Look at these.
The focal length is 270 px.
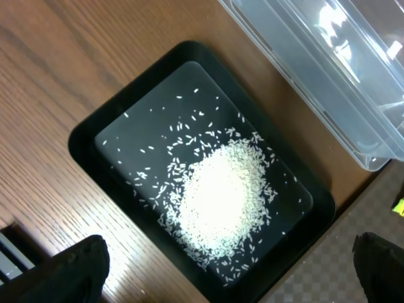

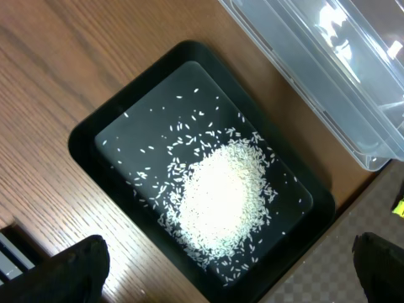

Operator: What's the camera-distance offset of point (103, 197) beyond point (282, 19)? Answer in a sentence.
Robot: Taking point (282, 19) as the reference, point (103, 197) is farther away by 63mm.
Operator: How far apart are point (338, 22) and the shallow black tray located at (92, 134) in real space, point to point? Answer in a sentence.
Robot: distance from point (338, 22) to the shallow black tray located at (92, 134) is roughly 349mm
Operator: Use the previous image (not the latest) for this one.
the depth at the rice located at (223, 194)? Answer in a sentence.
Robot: Seen from the camera, the rice located at (223, 194) lies at a depth of 341mm.
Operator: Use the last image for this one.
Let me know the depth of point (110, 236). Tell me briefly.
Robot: The camera sees point (110, 236) at a depth of 335mm.
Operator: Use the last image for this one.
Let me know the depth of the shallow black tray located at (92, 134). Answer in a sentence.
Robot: The image puts the shallow black tray located at (92, 134) at a depth of 333mm.
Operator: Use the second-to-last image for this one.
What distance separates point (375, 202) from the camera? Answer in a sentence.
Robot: Relative to the camera, point (375, 202) sits at a depth of 350mm.
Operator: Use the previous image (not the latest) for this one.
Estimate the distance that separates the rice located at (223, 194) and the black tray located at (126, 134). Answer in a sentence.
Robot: In the real scene, the rice located at (223, 194) and the black tray located at (126, 134) are separated by 138mm, point to point.
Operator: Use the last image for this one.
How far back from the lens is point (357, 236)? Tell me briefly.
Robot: The depth at point (357, 236) is 346mm.
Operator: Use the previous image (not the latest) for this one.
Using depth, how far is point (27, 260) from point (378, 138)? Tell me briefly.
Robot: Point (27, 260) and point (378, 138) sit about 413mm from each other.
